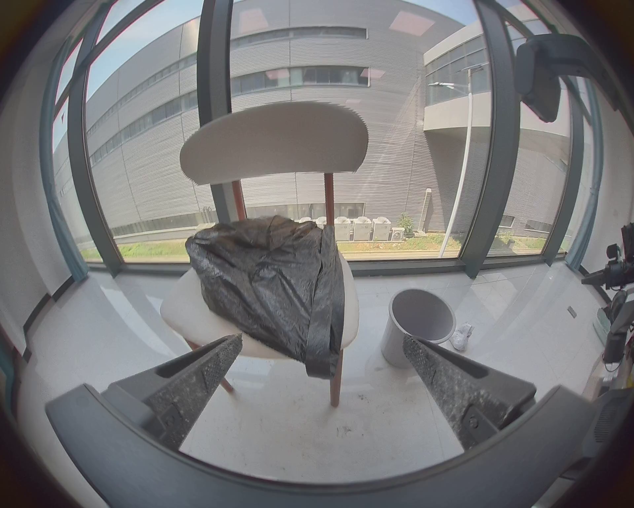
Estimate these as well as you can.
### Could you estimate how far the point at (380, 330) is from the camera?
68.0cm

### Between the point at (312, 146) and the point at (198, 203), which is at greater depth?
the point at (198, 203)

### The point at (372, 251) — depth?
100.5cm

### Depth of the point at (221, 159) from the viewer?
34.2cm

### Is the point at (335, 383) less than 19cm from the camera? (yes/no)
no

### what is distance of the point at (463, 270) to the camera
96.6cm

